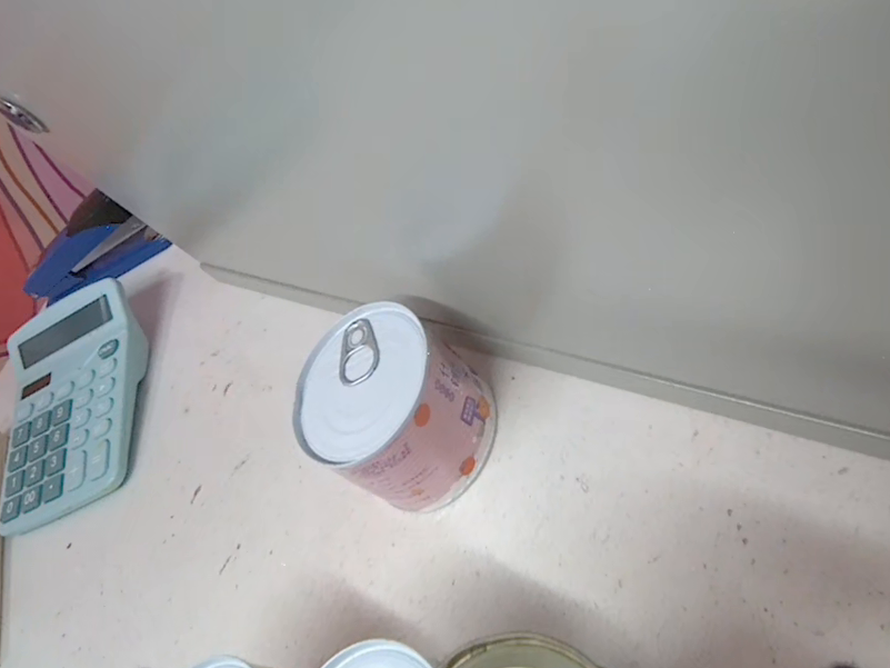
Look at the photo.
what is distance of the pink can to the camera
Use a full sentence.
In this image, the depth of the pink can is roughly 0.314 m.
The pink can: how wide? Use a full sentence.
The estimated width of the pink can is 0.093 m.
